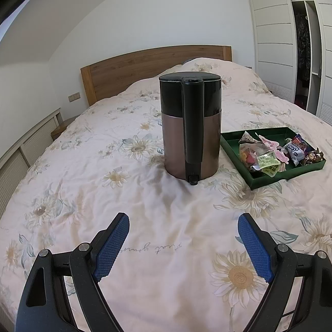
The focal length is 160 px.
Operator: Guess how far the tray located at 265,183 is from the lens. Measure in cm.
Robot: 29.8 cm.
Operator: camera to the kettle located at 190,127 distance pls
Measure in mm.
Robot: 235 mm.
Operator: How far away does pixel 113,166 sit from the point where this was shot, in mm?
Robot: 453 mm.
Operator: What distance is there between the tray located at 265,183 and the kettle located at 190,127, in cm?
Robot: 21.7 cm.
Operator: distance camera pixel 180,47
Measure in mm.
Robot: 1454 mm.
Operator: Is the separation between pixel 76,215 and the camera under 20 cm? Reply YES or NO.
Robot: NO.
